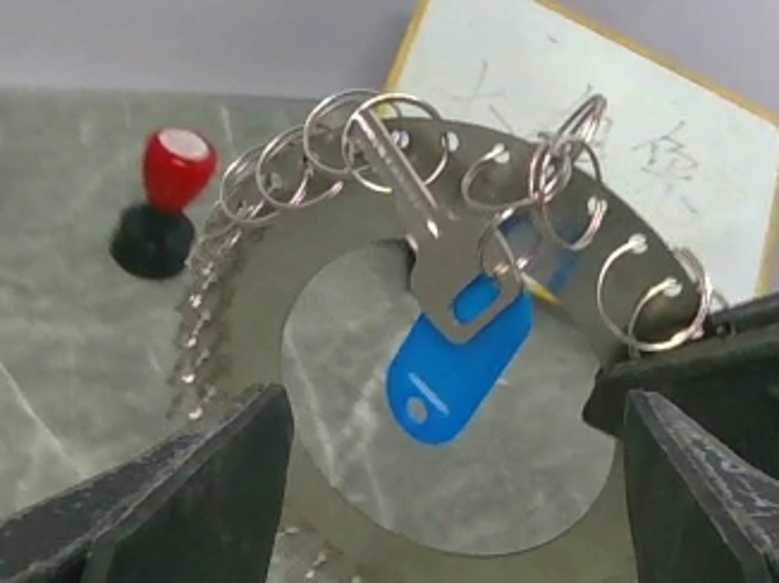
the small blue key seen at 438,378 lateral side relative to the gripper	left
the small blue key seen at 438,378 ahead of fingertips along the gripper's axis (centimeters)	3
